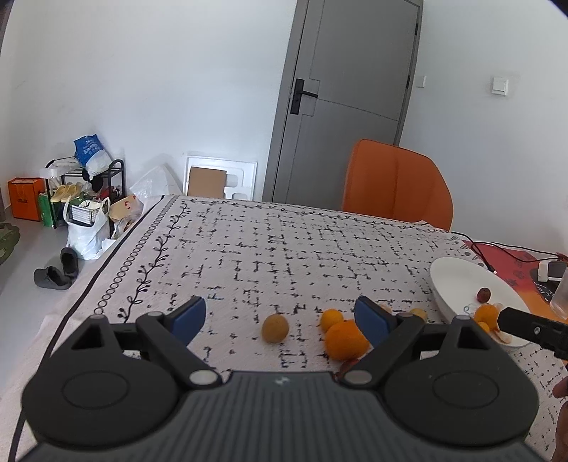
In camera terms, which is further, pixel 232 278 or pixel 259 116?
pixel 259 116

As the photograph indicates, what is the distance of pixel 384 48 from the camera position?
134.2 cm

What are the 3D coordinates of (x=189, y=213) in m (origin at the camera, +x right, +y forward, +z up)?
(-0.161, 0.437, 0.042)

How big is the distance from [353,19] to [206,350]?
190.1 centimetres

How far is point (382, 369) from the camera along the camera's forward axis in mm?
62

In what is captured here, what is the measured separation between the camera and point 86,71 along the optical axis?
1.17 metres

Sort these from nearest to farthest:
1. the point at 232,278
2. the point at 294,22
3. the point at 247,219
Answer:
1. the point at 232,278
2. the point at 247,219
3. the point at 294,22

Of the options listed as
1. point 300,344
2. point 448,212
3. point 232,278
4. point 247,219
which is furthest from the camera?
point 448,212

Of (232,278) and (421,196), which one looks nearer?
(232,278)

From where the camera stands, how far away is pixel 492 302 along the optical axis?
1.059 ft

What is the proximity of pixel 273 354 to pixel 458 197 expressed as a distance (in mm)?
1297

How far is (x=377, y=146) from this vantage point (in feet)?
2.60

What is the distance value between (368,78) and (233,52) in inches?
34.63

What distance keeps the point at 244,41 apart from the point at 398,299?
1649 millimetres

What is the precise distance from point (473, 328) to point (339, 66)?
175.8 cm

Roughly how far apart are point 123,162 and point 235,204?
152.4 cm

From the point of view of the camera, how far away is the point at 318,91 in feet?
4.83

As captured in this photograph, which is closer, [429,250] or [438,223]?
[429,250]

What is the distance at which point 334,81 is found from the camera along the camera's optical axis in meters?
1.45

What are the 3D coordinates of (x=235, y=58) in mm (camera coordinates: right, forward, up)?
(-284, 1335, 1096)

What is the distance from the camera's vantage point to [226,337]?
230mm

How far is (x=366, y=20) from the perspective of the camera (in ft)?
4.05

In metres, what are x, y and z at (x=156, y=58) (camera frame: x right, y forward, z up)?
(-0.801, 1.254, 1.137)
